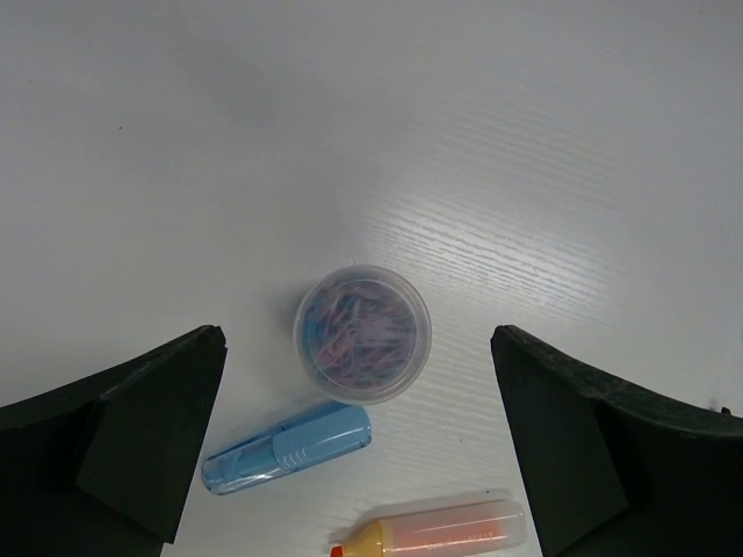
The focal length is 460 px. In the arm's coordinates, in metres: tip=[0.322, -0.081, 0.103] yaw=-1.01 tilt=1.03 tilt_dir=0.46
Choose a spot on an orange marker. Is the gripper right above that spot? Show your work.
Orange marker: at (432, 529)
Spot straight below the gripper: (342, 336)
Offset right in the image ≈ 0.051 m
Offset up in the image ≈ -0.098 m
Image right, in the arm's axes = (cos(yaw), sin(yaw)) = (cos(-1.01), sin(-1.01)) = (0.532, -0.847)
Image up, in the arm's axes = (-sin(yaw), cos(yaw)) = (0.847, 0.532)
Move = offset right × image right + offset up × image up = 0.051 × (0.532, -0.847) + (-0.098) × (0.847, 0.532) = (-0.056, -0.095) m
New position = tip + move = (0.322, -0.081) + (-0.056, -0.095) = (0.266, -0.176) m
Distance to move = √((-0.056)² + (-0.095)²) = 0.110 m
Lined up (within 0.02 m)? 0.110 ≥ 0.02, so no
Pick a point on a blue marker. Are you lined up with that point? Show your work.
Blue marker: at (287, 449)
Spot straight below the gripper: (342, 336)
Offset right in the image ≈ -0.023 m
Offset up in the image ≈ -0.054 m
Image right, in the arm's axes = (cos(yaw), sin(yaw)) = (cos(-1.01), sin(-1.01)) = (0.532, -0.847)
Image up, in the arm's axes = (-sin(yaw), cos(yaw)) = (0.847, 0.532)
Move = offset right × image right + offset up × image up = -0.023 × (0.532, -0.847) + (-0.054) × (0.847, 0.532) = (-0.058, -0.009) m
New position = tip + move = (0.322, -0.081) + (-0.058, -0.009) = (0.264, -0.090) m
Distance to move = √((-0.058)² + (-0.009)²) = 0.059 m
Lined up (within 0.02 m)? 0.059 ≥ 0.02, so no
